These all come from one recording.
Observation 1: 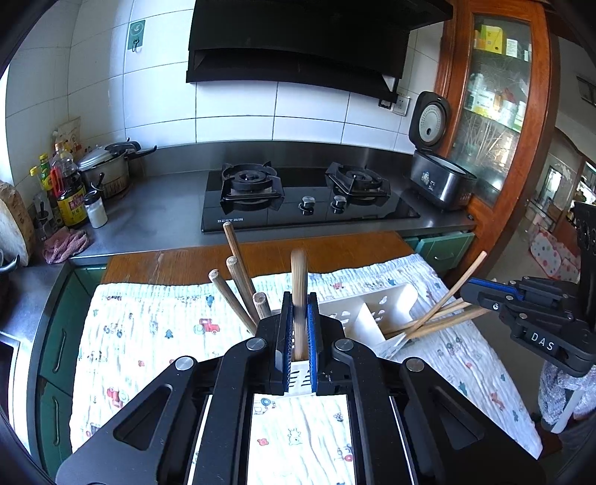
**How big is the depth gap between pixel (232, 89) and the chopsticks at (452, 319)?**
The distance from the camera to pixel (232, 89) exceeds that to the chopsticks at (452, 319) by 21 inches.

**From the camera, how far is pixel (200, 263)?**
Pixel (200, 263) has a depth from the camera of 18 inches.

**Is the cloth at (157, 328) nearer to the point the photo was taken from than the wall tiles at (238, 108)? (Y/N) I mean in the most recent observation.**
Y

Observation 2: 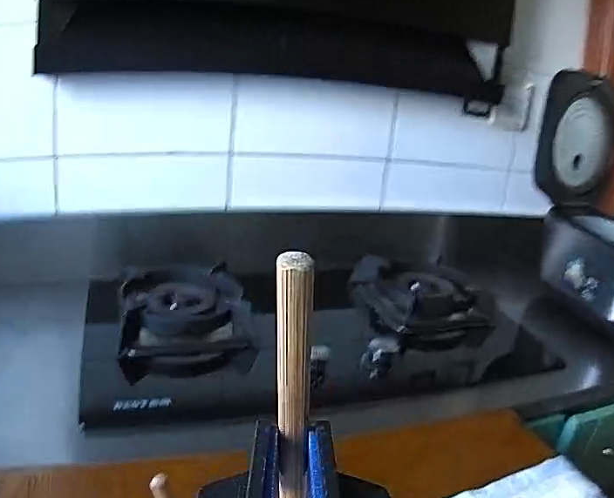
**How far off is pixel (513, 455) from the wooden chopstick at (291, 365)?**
A straight line from the wooden chopstick at (291, 365) to pixel (513, 455) would be 22 inches long.

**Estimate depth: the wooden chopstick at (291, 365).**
Looking through the camera, the wooden chopstick at (291, 365) is about 4 inches away.

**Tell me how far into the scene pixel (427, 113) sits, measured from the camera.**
Pixel (427, 113) lies at roughly 43 inches from the camera.

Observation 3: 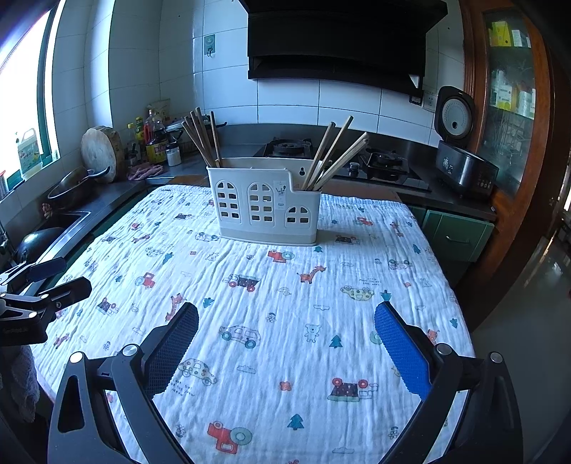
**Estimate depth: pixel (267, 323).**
Measured from the camera, pixel (267, 323) is 11 inches away.

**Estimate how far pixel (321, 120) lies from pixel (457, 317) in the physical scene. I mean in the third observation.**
The straight-line distance between pixel (457, 317) and pixel (321, 120) is 43 inches.

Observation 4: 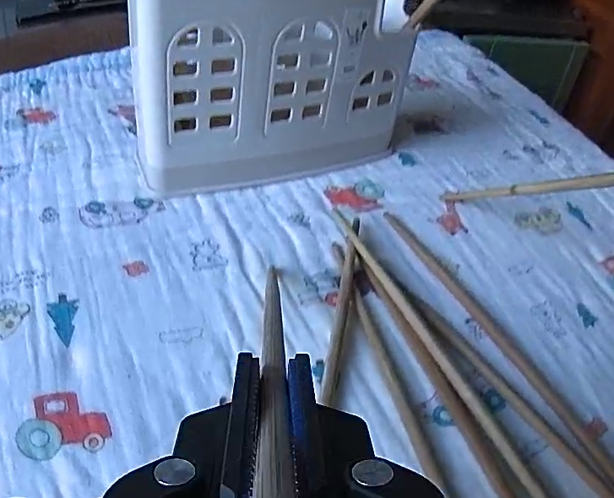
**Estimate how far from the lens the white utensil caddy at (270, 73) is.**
Along the camera's viewing axis, the white utensil caddy at (270, 73) is 12 inches out.

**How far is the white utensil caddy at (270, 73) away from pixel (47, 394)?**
The distance separating the white utensil caddy at (270, 73) and pixel (47, 394) is roughly 9 inches.

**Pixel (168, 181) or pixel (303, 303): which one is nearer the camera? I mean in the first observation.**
For pixel (168, 181) versus pixel (303, 303), closer to the camera is pixel (303, 303).

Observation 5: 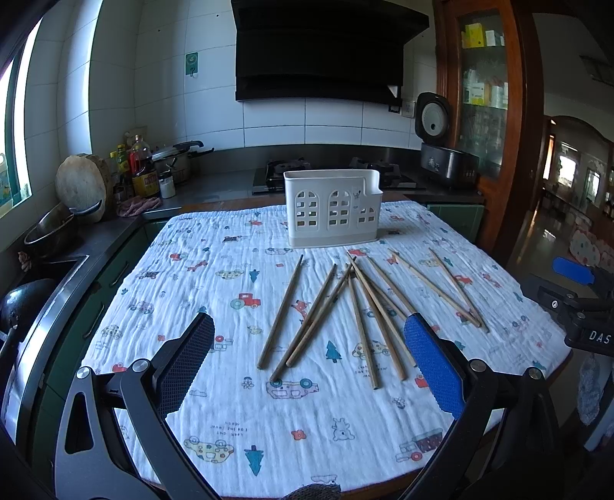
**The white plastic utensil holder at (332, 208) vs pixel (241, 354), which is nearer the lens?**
Between the white plastic utensil holder at (332, 208) and pixel (241, 354), the one more in the foreground is pixel (241, 354).

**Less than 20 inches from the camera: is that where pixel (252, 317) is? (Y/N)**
Y

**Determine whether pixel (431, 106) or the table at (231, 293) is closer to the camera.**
Checking pixel (431, 106) against the table at (231, 293), the one with less depth is the table at (231, 293).

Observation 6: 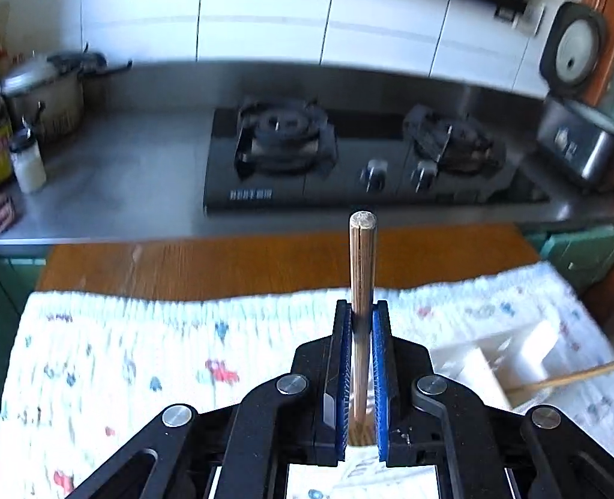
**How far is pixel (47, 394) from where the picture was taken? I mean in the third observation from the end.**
Pixel (47, 394) is at a depth of 9 inches.

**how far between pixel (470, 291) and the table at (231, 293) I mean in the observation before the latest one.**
The actual distance between pixel (470, 291) and the table at (231, 293) is close to 16 inches.

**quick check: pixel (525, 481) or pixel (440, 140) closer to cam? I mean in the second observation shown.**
Looking at pixel (525, 481) and pixel (440, 140), what sits nearer the lens is pixel (525, 481).

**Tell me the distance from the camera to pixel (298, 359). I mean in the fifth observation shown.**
By my estimate, pixel (298, 359) is 10 inches from the camera.

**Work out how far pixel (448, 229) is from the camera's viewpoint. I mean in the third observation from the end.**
The z-distance from the camera to pixel (448, 229) is 14 inches.

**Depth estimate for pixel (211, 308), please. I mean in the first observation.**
Looking through the camera, pixel (211, 308) is about 14 inches away.

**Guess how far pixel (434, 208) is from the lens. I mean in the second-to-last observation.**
The distance between the lens and pixel (434, 208) is 35 inches.

